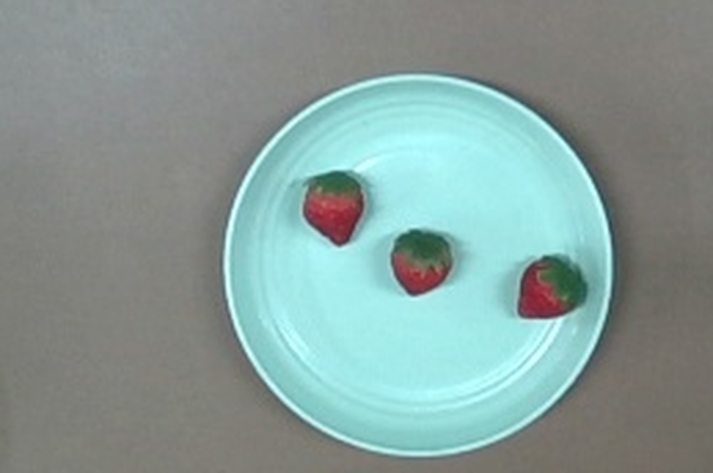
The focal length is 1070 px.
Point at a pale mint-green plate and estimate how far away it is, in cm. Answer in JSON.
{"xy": [436, 372], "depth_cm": 57.2}
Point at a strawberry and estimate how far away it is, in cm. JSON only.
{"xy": [422, 254], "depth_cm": 54.0}
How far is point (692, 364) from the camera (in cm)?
57.5
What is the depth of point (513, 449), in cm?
58.2
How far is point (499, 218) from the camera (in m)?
0.563
